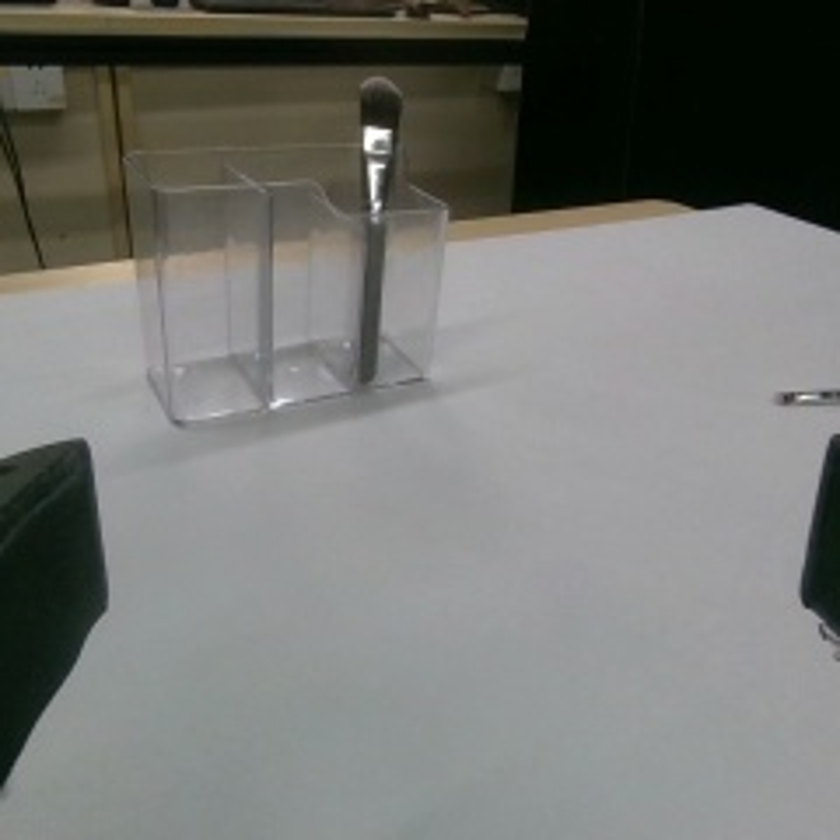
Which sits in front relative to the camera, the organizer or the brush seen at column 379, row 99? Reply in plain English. The organizer is closest.
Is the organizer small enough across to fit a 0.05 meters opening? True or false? False.
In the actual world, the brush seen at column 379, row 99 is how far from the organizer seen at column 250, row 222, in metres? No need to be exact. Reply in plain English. 0.11 meters or so.
